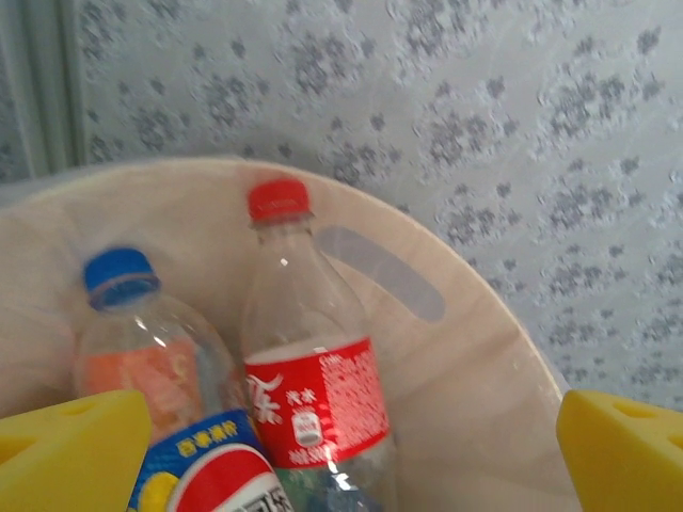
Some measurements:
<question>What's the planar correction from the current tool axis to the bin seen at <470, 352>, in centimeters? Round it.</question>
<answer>The sideways and vertical offset from the gripper's axis to the bin seen at <470, 352> is 7 centimeters to the right and 8 centimeters down.</answer>
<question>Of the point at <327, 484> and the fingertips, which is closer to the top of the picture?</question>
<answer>The fingertips are closer to the top edge than the point at <327, 484>.</answer>
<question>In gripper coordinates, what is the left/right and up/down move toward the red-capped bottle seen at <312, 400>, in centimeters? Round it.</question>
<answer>The in-plane displacement from the gripper axis to the red-capped bottle seen at <312, 400> amounts to 2 centimeters to the left and 6 centimeters down.</answer>
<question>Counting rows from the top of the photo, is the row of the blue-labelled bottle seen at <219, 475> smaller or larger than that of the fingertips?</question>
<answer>The row number is larger for the blue-labelled bottle seen at <219, 475>.</answer>
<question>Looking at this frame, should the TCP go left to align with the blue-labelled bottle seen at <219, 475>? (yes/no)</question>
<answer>yes</answer>
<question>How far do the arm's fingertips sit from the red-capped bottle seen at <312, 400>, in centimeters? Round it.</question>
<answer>Distance from the claw tips to the red-capped bottle seen at <312, 400> is estimated at 9 centimeters.</answer>
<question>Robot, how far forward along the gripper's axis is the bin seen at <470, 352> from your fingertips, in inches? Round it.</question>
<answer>Only counting the approach direction, the bin seen at <470, 352> is forward of the fingertip plane by 5 inches.</answer>
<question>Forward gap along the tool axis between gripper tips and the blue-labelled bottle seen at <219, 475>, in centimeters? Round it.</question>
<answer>Along where the gripper points, the separation between its tips and the blue-labelled bottle seen at <219, 475> is 3 centimeters.</answer>
